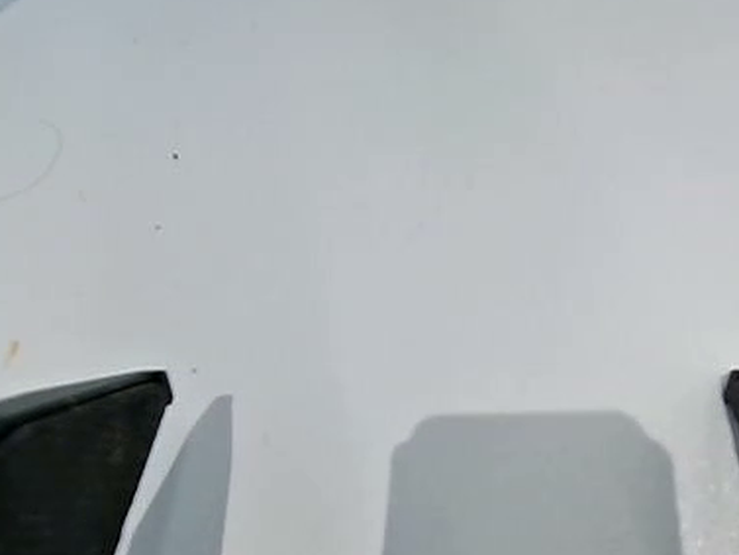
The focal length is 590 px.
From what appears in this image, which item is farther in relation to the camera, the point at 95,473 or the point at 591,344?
the point at 591,344

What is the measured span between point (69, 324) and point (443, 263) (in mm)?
87

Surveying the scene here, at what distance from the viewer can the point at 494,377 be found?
10.7 centimetres

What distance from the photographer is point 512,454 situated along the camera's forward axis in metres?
0.10

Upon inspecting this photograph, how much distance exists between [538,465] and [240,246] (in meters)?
0.08

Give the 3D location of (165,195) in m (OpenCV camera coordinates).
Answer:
(-0.049, -0.019, 0.157)

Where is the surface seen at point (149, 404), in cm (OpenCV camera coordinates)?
(-3.3, 2.0, 9.4)

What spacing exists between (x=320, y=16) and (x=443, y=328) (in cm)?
10.3

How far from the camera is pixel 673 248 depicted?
4.30 inches

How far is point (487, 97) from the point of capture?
0.14 metres

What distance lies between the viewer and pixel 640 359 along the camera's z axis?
10.0 cm

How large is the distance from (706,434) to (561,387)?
2.5 cm

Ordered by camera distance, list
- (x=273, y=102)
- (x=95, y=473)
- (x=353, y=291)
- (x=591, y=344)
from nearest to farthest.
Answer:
(x=95, y=473) < (x=591, y=344) < (x=353, y=291) < (x=273, y=102)

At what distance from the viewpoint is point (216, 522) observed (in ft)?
0.36

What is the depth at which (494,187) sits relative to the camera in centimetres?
12.9

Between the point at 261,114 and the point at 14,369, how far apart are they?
0.273 ft

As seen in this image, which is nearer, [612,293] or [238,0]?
[612,293]

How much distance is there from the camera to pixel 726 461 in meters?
0.09

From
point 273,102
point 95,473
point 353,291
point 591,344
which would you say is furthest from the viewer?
point 273,102

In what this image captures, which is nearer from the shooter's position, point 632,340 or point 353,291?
point 632,340

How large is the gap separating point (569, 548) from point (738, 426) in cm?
3.5

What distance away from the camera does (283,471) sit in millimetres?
110

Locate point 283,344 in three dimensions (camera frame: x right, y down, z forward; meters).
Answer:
(-0.018, 0.014, 0.124)
